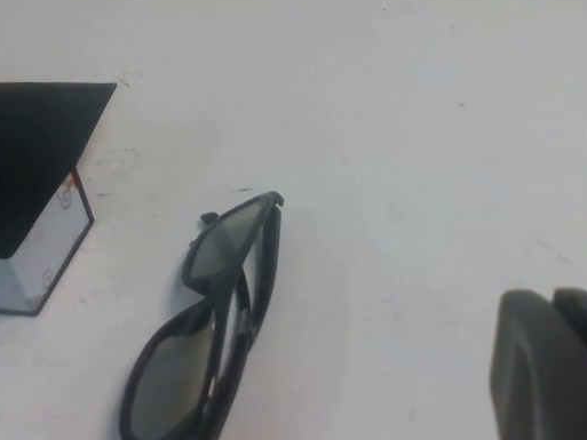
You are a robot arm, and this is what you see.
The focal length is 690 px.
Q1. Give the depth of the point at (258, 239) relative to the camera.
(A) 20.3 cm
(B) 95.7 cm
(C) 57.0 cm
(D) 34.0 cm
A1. (D)

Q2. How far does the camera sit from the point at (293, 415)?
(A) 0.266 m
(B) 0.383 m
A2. (A)

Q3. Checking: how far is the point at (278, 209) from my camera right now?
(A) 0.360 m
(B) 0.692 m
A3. (A)

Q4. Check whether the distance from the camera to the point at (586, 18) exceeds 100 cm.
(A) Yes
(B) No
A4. (B)

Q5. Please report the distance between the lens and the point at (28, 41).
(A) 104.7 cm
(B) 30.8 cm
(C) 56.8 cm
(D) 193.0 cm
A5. (C)

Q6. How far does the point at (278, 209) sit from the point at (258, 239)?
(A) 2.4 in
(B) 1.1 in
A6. (B)

